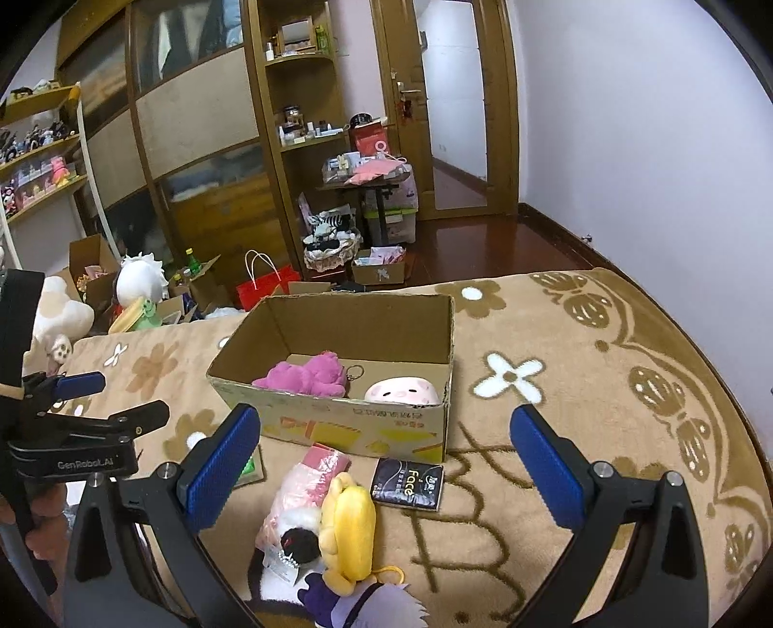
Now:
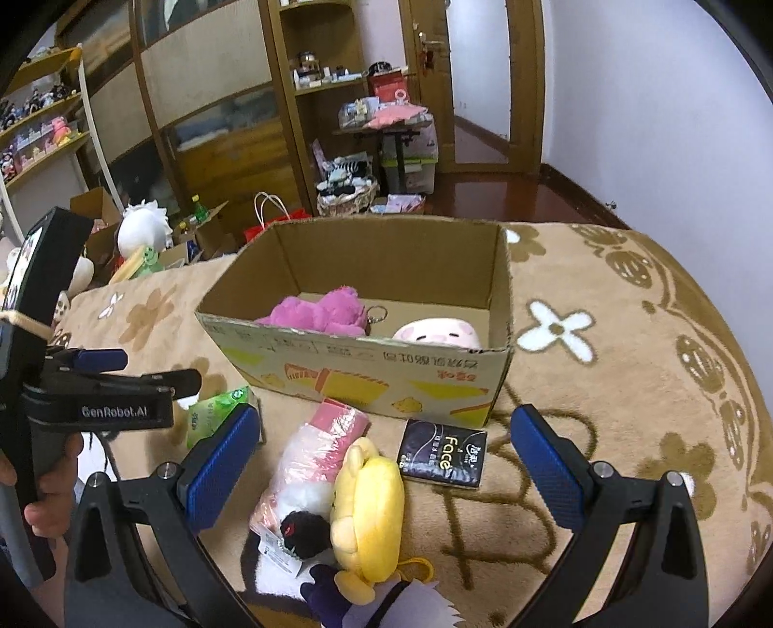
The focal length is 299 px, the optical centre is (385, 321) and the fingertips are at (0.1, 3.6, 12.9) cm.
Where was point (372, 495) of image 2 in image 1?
[348, 512]
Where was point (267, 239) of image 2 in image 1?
[261, 312]
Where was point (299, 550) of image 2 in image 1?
[295, 555]
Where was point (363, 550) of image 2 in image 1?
[342, 553]
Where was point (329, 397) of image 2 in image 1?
[316, 442]
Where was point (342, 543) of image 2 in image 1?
[326, 546]
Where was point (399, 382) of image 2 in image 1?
[368, 429]
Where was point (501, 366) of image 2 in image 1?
[441, 417]
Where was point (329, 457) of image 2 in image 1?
[318, 488]
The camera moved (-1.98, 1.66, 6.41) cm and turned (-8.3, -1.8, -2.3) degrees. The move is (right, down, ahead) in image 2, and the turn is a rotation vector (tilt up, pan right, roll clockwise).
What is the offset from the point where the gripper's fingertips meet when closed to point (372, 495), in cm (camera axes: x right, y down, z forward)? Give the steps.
Match in image 1: (348, 512)
Lens distortion: too large to triangulate
Depth ≈ 14.3 cm
Right of the camera ≈ -0.7 cm
Down from the camera ≈ 9.5 cm
From the fingertips = (right, down, depth) - fingertips = (-0.7, 9.5, 14.3) - (0.1, 3.6, 12.9) = (-0.8, 5.9, 1.4) cm
Would closing now pinch that exact spot? no
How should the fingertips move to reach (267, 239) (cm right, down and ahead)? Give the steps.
Match in image 1: (261, 312)
Lens distortion: too large to triangulate
Depth ≈ 29.8 cm
Right of the camera ≈ -12.8 cm
Down from the camera ≈ -8.8 cm
From the fingertips = (right, down, depth) - fingertips = (-12.8, -8.8, 29.8) - (0.1, 3.6, 12.9) = (-12.9, -12.4, 16.9) cm
Would closing now pinch that exact spot? no
